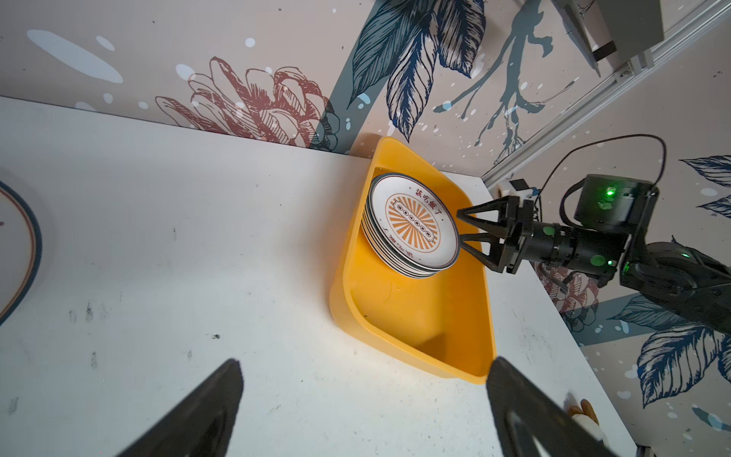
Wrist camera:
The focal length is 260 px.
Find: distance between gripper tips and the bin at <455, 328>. 14.4 in
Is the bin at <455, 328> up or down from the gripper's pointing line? down
